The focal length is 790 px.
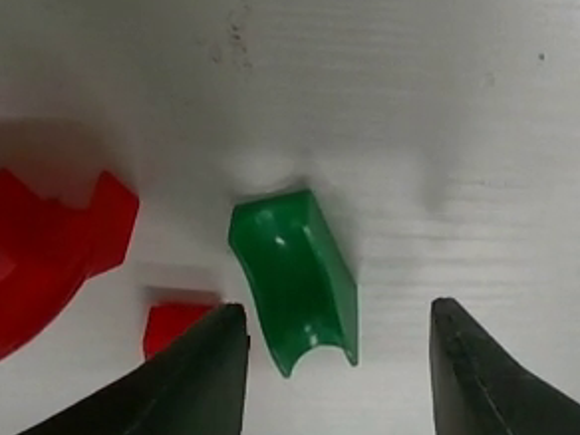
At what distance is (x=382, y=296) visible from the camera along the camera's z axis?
6.67 inches

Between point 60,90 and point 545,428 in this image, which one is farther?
point 60,90

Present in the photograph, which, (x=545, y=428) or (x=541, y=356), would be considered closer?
(x=545, y=428)

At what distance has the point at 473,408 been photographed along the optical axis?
8.9 centimetres

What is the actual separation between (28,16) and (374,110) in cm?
5.7

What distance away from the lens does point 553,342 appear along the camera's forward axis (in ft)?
0.588

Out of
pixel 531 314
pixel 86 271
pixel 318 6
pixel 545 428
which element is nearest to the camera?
pixel 545 428

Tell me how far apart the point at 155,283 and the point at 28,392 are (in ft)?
0.188

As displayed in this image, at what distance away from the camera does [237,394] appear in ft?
0.440

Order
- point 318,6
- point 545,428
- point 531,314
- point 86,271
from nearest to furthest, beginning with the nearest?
point 545,428, point 318,6, point 86,271, point 531,314

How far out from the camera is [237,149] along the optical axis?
0.467 feet

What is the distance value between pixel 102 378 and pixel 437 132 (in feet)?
0.353

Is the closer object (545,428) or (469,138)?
(545,428)

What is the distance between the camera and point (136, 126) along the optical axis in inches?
5.48

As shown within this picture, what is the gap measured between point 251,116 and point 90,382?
0.310 ft

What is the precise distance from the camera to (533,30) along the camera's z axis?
12.1cm

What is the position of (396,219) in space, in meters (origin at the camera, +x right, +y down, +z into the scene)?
(0.021, 0.000, 0.153)

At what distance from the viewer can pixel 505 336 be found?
0.583ft

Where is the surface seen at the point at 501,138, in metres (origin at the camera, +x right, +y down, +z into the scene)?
(0.038, -0.014, 0.137)

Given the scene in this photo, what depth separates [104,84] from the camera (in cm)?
13.3

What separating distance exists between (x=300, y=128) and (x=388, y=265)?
0.130 feet

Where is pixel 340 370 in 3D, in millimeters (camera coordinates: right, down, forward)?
(13, 37, 190)

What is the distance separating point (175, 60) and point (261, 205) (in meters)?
0.033
